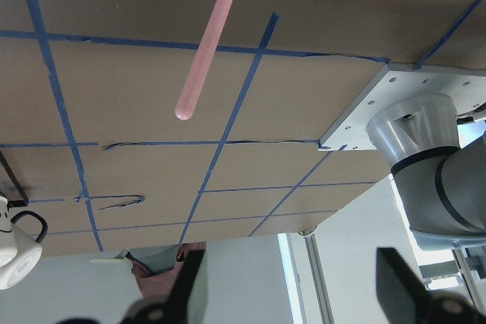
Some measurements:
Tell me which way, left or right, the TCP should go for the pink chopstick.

Left.

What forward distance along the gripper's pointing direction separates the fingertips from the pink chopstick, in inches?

About 2.5 inches.

